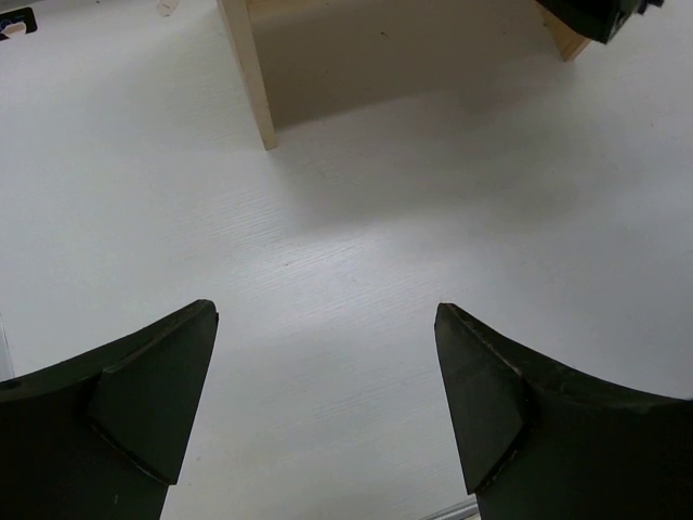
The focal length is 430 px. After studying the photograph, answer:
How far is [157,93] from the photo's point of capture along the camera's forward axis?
0.491 metres

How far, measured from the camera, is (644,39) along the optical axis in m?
0.532

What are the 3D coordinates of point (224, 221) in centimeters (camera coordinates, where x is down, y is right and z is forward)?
(-4.7, -12.6, 47.0)

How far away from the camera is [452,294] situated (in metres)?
0.469

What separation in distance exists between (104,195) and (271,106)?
0.697 ft

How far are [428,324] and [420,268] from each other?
6.2 centimetres

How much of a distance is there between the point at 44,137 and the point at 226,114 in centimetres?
20.7

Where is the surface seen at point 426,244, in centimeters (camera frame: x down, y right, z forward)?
(-2.2, 9.8, 47.6)

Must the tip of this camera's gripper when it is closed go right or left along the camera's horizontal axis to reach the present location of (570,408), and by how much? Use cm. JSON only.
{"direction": "right", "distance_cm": 4.0}

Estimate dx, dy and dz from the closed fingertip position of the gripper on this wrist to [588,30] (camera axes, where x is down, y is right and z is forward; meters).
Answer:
(-0.171, 0.170, 0.128)

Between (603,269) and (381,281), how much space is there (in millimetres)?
256

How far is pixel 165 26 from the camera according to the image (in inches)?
19.83

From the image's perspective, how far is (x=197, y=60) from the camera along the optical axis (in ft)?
1.637

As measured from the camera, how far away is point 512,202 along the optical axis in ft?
1.604

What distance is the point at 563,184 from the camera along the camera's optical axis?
0.495 metres

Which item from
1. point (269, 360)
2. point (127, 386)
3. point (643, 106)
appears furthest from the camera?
point (643, 106)

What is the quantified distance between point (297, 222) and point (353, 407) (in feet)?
0.682

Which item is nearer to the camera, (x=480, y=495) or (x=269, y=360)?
(x=480, y=495)

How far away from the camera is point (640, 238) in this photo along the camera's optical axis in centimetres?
48.9

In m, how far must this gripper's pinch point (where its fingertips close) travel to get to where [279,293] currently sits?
0.317

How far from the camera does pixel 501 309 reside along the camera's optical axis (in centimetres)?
46.8

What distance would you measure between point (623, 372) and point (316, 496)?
358 mm

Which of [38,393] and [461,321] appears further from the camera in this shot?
[461,321]

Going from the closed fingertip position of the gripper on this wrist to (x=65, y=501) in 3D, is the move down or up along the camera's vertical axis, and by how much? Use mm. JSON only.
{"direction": "down", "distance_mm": 25}

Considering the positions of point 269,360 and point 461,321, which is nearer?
point 461,321

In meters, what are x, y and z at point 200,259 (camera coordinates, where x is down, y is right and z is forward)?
(-0.005, -0.150, 0.463)

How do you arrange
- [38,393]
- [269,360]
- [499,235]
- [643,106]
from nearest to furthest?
1. [38,393]
2. [269,360]
3. [499,235]
4. [643,106]
